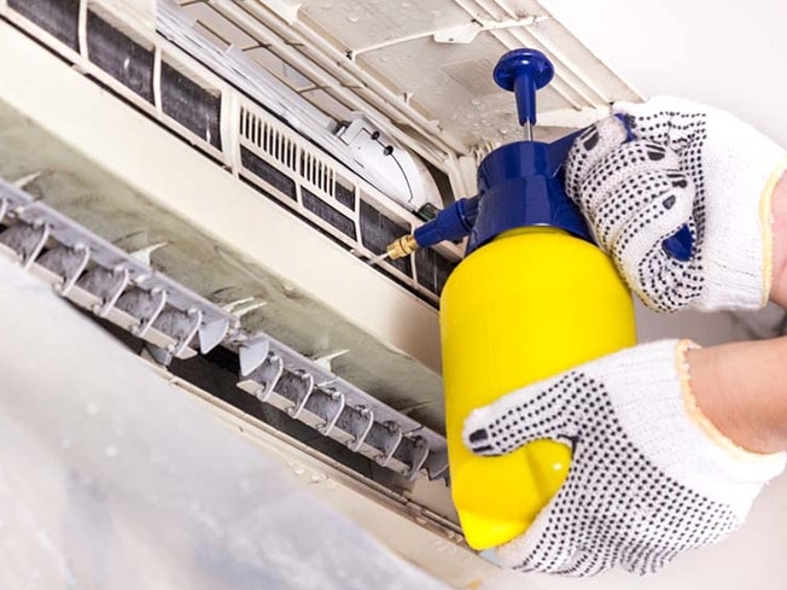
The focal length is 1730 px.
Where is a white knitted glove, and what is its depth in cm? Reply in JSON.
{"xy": [623, 463], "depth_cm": 93.8}
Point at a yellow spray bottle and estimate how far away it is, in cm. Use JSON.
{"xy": [517, 310], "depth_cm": 100.0}
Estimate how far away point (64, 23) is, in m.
0.945
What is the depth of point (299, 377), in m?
1.049
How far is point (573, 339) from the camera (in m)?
0.995
